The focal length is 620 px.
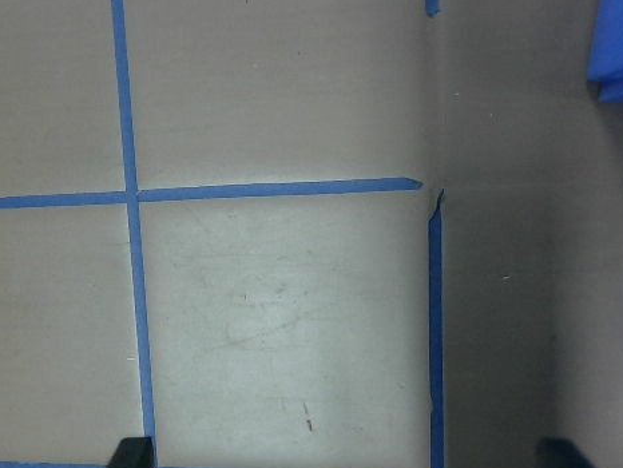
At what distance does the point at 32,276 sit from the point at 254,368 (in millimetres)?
204

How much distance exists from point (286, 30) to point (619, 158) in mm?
259

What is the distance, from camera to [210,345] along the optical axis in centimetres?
50.3

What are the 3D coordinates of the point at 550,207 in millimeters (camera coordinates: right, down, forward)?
(174, -19, 462)

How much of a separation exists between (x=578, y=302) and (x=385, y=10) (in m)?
0.26

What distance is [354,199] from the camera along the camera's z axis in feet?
1.56

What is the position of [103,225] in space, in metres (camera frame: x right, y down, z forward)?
(-0.171, -0.007, 0.502)

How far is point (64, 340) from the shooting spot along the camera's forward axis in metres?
0.52

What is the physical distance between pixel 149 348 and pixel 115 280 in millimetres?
63

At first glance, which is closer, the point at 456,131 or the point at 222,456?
the point at 456,131

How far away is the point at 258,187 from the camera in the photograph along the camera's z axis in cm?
48.4

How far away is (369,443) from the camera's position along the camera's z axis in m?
0.50

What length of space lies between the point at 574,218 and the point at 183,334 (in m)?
0.31

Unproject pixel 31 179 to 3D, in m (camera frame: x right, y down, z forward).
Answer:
(-0.232, -0.045, 0.505)

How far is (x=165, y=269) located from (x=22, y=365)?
0.522ft

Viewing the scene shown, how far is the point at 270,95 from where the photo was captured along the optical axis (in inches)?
18.74

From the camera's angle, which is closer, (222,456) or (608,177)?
(608,177)

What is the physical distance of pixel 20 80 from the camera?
49.6cm

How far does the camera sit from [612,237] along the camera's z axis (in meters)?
0.46

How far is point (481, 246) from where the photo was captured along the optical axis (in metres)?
0.47
